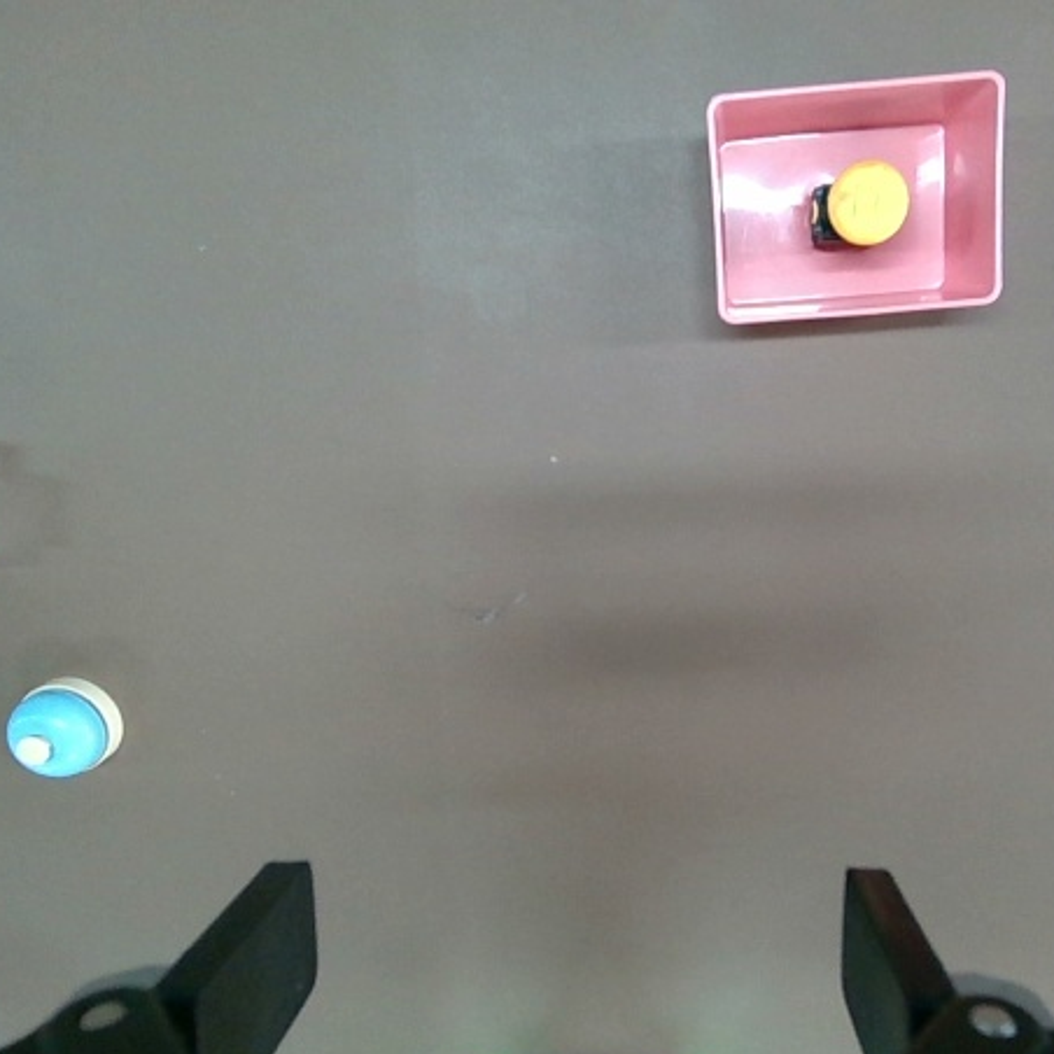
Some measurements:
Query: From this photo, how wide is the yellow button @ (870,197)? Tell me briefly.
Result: The estimated width of the yellow button @ (870,197) is 39 mm.
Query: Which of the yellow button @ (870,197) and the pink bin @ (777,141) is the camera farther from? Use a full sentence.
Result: Out of the yellow button @ (870,197) and the pink bin @ (777,141), the one further from the camera is the pink bin.
